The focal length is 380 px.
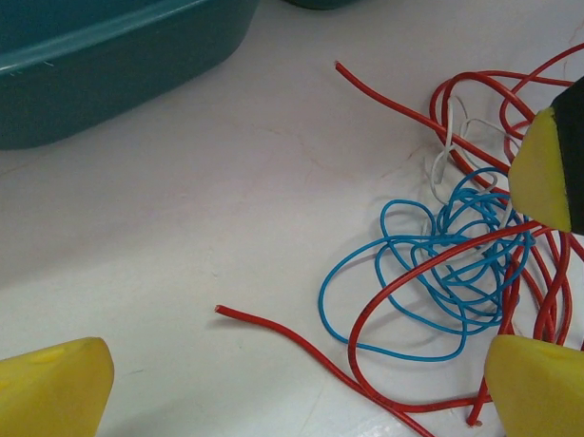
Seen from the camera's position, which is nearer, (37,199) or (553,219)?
(553,219)

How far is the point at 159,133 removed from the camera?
0.527 ft

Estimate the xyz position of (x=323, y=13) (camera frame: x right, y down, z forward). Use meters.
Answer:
(0.018, -0.115, 0.208)

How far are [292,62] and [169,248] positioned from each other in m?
0.11

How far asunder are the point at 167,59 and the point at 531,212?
12.6cm

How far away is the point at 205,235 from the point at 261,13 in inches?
4.79

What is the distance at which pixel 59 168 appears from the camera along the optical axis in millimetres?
144

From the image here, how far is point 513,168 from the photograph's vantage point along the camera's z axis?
0.12m

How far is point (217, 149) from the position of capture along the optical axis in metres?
0.17

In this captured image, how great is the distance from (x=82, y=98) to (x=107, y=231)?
0.05 m

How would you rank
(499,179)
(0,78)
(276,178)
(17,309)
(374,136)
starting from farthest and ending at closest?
(499,179)
(374,136)
(276,178)
(17,309)
(0,78)

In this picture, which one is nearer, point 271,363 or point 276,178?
point 271,363

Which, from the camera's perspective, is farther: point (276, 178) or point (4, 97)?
point (276, 178)

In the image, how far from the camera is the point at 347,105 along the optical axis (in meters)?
0.20

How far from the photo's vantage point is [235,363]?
147 millimetres

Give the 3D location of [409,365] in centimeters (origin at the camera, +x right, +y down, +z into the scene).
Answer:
(5.4, 6.7, 17.1)

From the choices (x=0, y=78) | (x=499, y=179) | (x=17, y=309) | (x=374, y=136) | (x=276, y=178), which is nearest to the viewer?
(x=0, y=78)

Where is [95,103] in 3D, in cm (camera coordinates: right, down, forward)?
(-6.7, -3.9, 12.6)

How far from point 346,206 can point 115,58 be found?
0.12 m

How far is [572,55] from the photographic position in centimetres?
27.9

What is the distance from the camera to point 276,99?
18.4cm

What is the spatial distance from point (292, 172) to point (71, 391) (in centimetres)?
12.3

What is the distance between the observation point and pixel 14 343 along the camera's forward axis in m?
0.13
